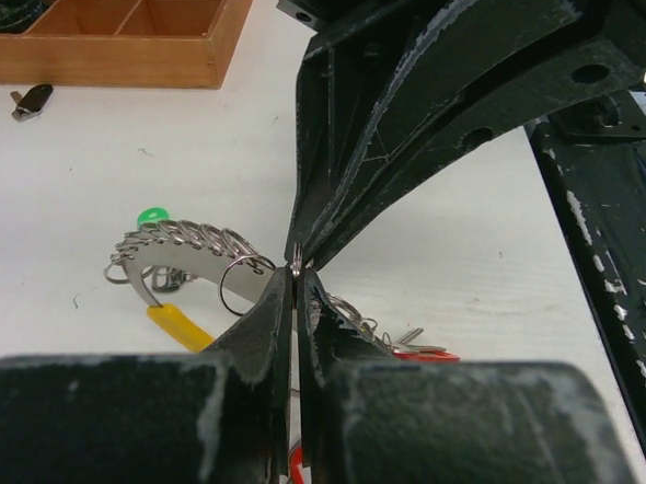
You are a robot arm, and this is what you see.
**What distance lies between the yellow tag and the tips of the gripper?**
4.1 inches.

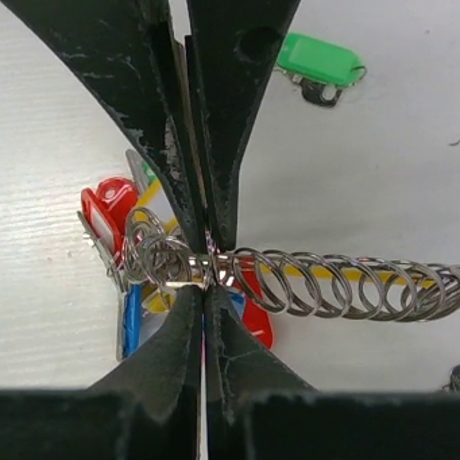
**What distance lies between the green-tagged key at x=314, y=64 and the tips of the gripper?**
6.7 inches.

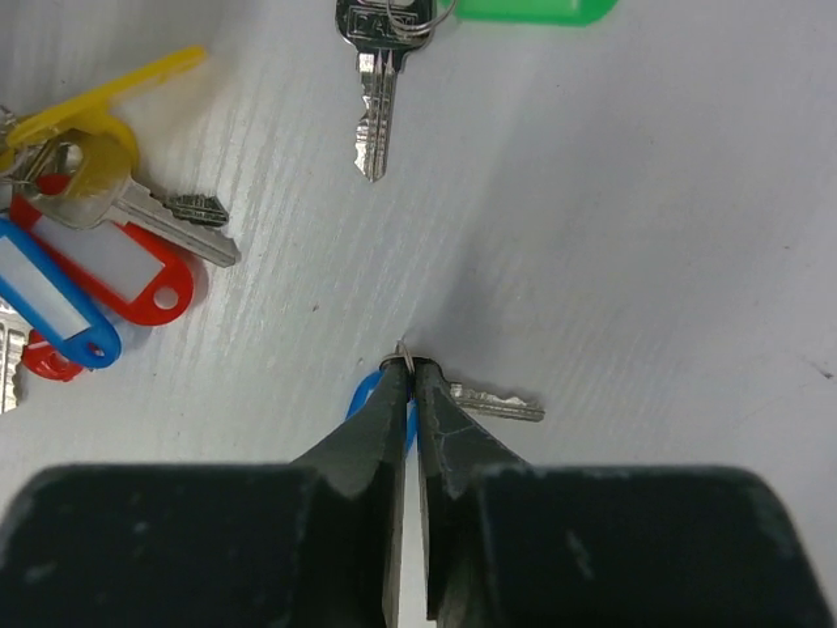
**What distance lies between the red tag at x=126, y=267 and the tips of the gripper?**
3.3 inches.

